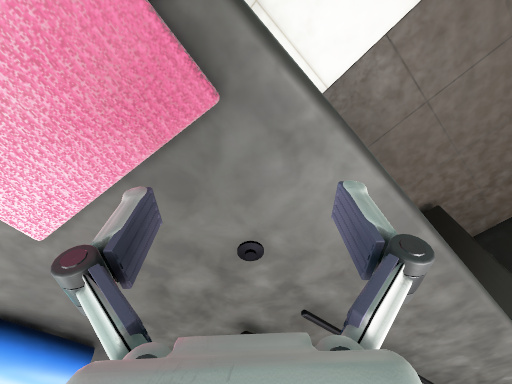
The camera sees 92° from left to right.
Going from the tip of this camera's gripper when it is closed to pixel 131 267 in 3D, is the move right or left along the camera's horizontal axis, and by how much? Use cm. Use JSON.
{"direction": "left", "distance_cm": 4.8}

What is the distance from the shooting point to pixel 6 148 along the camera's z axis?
0.575ft

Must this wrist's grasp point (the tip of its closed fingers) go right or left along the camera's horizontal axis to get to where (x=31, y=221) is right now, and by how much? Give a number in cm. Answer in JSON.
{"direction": "left", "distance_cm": 18.8}

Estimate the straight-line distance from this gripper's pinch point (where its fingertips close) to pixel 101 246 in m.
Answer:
0.070

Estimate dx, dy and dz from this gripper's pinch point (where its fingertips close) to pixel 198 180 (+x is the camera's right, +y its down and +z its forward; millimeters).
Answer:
(-43, -15, 71)

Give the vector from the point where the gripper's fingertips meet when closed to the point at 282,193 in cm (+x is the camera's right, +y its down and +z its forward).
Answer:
(2.8, -0.4, 8.1)

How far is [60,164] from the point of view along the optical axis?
18.4 cm

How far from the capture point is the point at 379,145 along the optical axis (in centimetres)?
99.7

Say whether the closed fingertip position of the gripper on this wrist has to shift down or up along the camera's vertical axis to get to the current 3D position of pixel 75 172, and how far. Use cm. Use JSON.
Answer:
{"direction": "up", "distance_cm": 2.0}

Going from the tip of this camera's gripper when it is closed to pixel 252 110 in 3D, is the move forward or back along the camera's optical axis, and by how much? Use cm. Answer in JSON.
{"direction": "forward", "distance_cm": 3.9}

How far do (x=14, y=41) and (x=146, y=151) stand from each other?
0.089 m

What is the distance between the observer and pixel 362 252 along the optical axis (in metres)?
0.106

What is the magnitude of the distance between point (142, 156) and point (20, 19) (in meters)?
0.094

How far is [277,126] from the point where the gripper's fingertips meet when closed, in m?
0.074

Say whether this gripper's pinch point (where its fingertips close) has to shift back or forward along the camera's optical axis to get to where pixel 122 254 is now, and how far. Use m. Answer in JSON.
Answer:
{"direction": "back", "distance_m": 0.037}

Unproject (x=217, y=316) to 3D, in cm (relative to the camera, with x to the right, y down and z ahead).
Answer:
(-5.1, 16.5, 32.7)

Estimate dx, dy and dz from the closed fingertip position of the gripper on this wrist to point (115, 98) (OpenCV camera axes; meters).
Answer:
(-0.085, -0.065, 0.022)

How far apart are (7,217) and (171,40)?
0.207 meters

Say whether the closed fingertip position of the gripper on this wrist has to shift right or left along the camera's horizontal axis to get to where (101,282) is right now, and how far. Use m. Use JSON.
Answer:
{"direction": "left", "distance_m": 0.045}

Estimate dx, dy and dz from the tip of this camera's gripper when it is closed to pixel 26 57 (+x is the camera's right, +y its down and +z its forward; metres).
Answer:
(-0.128, -0.084, 0.008)
